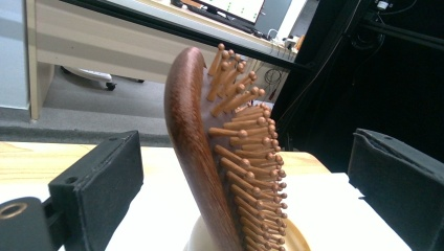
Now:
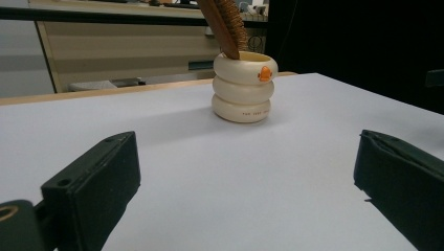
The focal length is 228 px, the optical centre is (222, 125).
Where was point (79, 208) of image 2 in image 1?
on the gripper
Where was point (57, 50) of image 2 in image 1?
[43, 22]
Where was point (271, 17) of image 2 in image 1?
[300, 58]
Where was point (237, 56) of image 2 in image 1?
out of view
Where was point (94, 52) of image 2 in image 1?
[89, 37]
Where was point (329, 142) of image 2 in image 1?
out of view
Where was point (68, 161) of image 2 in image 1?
out of view
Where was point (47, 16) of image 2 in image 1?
out of view
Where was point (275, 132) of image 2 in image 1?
out of view
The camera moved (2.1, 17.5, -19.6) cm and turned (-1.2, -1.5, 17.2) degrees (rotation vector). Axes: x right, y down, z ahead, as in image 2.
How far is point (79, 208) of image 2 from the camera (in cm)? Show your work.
Match in image 1: it moves with the camera, so can't triangulate
Depth by eye ≈ 5.7 cm
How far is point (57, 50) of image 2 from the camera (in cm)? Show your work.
Match in image 1: (43, 22)
Lens distortion: small
Without the rotation = (43, 22) rotated by (1.2, 1.5, -17.2) degrees = (29, 75)
Shift in x = 29 - 57 = -28 px
Pixels from centre = 29 - 222 = -193 px
Depth = (focal length * move right - pixels from centre * move ahead) / shift = (228 * 2.1 - (-193) * (-19.6)) / (-28) = (478.8 - 3782.8) / (-28) = -3304 / (-28) = 118.0 cm
